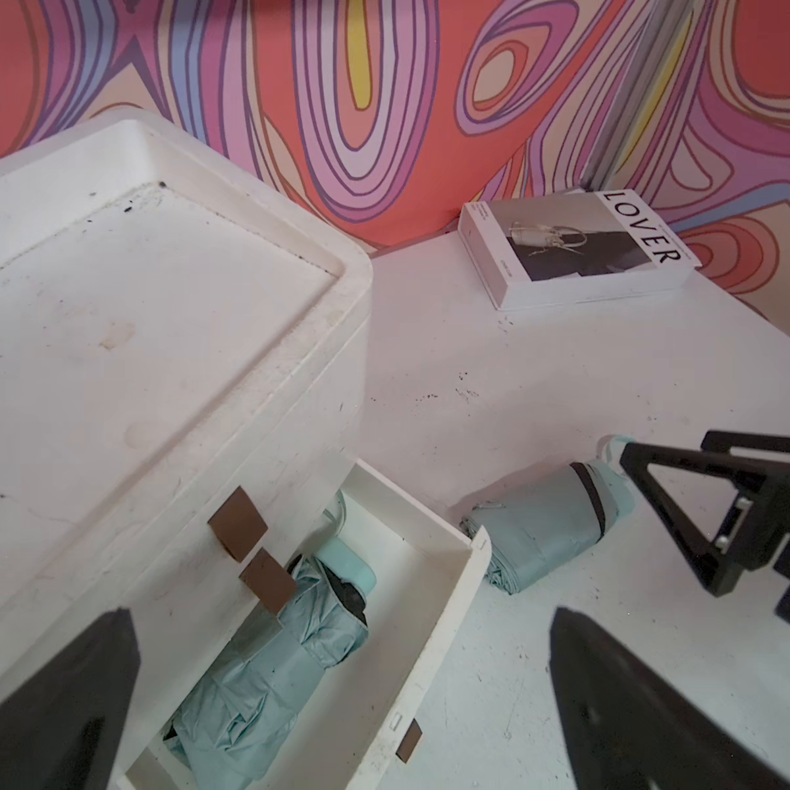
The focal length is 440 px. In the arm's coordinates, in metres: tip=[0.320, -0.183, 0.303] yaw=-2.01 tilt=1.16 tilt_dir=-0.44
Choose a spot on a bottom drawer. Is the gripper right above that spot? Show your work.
Bottom drawer: pixel (356, 717)
Where the gripper would land: (337, 735)
Offset right in the image ≈ 0.013 m
Offset up in the image ≈ 0.010 m
Image right, in the arm's axes = (cos(yaw), sin(yaw)) = (cos(-2.01), sin(-2.01)) = (-0.425, -0.905)
Image up, in the arm's axes = (-sin(yaw), cos(yaw)) = (0.905, -0.425)
Move = offset right × image right + offset up × image up = 0.013 × (-0.425, -0.905) + 0.010 × (0.905, -0.425) = (0.004, -0.016) m
Target = tip + move = (0.320, -0.183) + (0.004, -0.016) = (0.324, -0.199) m
Length of the move = √(0.004² + (-0.016)²) = 0.016 m
Lined up (within 0.02 m)? 0.016 < 0.02, so yes
